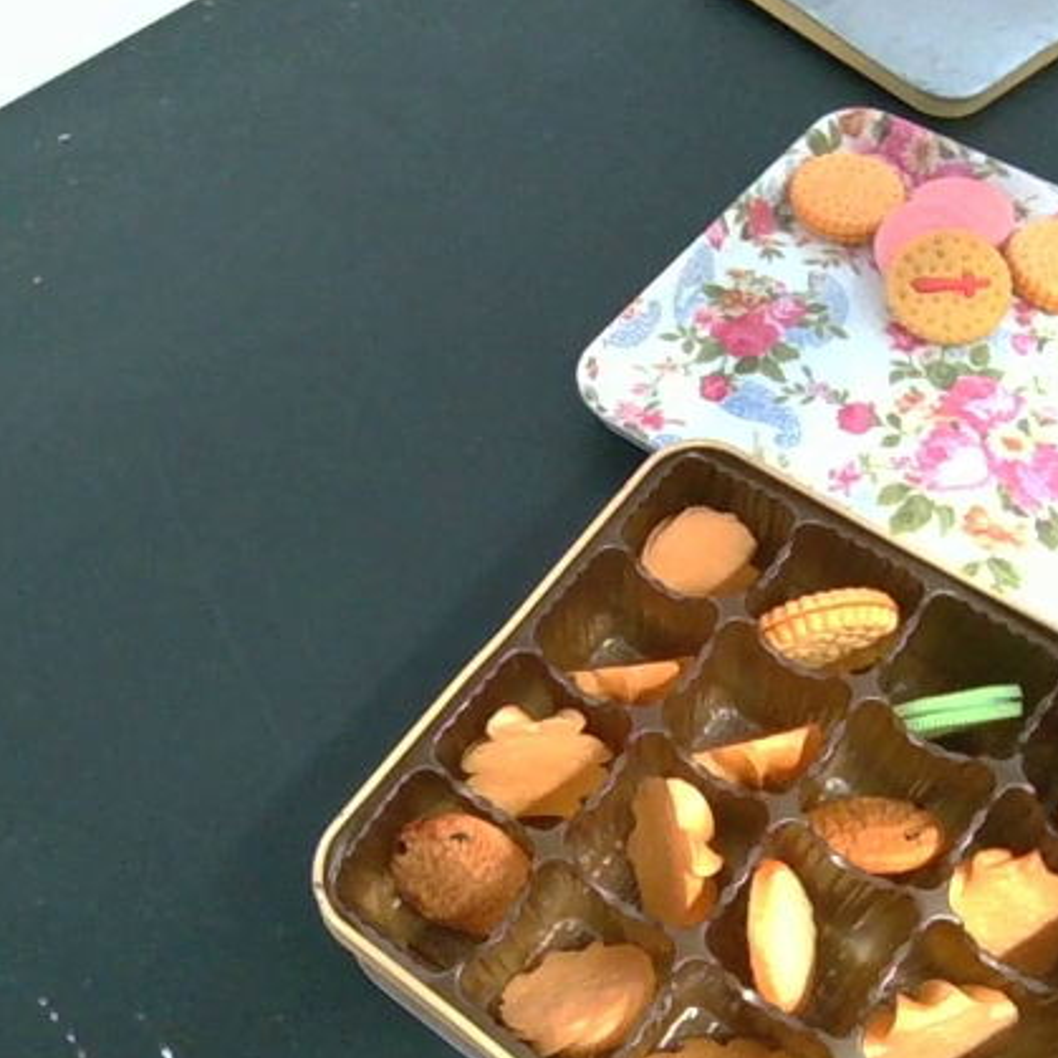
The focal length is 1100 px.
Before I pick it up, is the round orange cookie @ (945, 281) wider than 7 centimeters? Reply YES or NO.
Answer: NO.
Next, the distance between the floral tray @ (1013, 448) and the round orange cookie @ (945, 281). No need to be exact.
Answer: It's about 8 centimeters.
